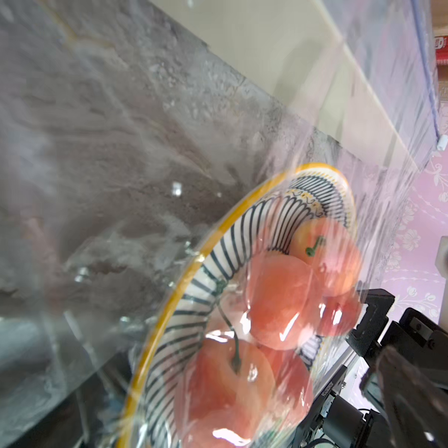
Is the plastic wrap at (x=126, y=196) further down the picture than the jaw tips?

no

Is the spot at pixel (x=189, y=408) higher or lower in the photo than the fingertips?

lower

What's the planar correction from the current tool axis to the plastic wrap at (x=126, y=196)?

left 5.0 centimeters, up 5.2 centimeters

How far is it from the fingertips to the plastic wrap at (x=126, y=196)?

~7.7 centimeters

